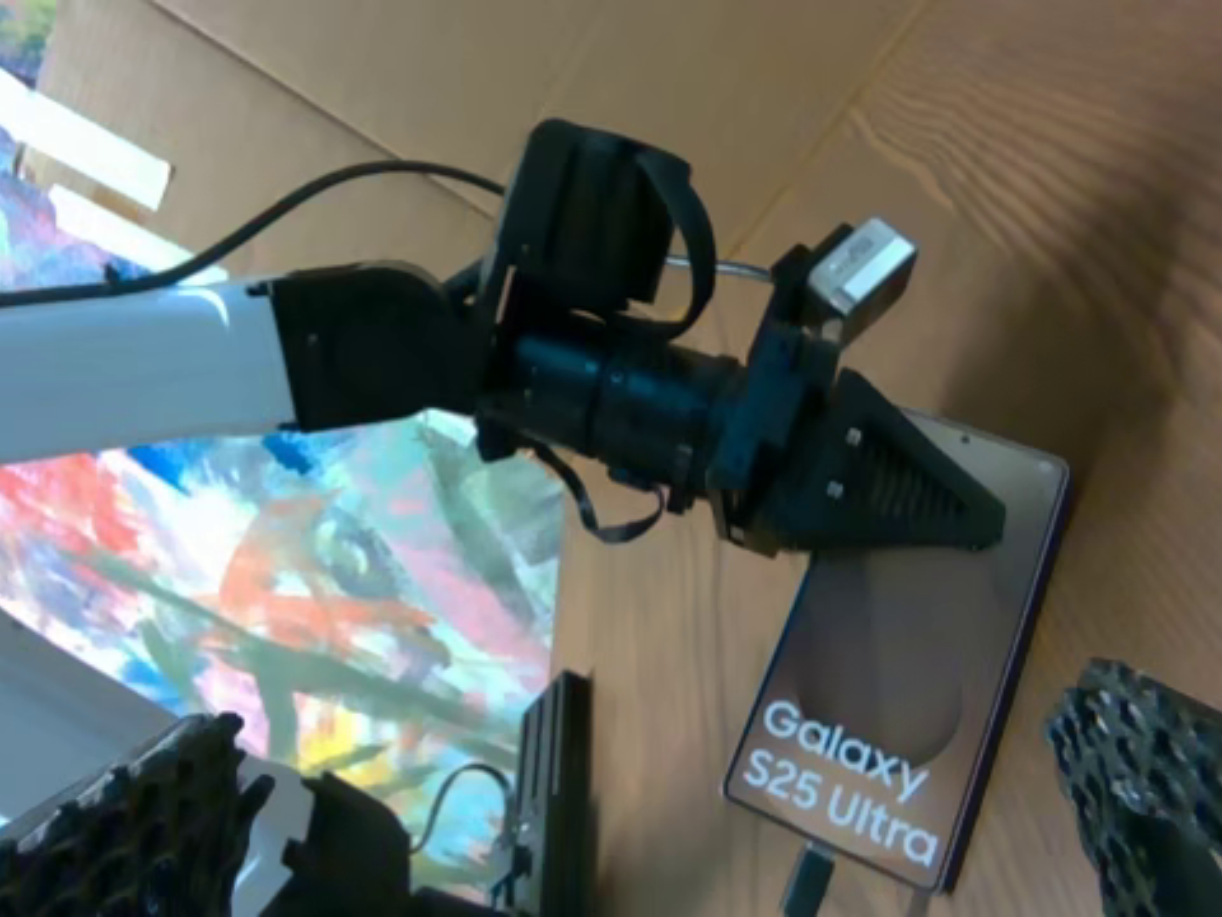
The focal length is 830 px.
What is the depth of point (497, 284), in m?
0.315
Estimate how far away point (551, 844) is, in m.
0.472
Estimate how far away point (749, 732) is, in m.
0.303
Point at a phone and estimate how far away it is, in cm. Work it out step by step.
Position in the image: (861, 762)
Opposite edges: (793, 607), (1015, 681)
Apparent size = √((1015 - 793)² + (681 - 607)²) = 234 px
Real size ≈ 7.8 cm
Distance = focal length · real size / apparent size = 830 · 7.8 / 234 = 27.7 cm
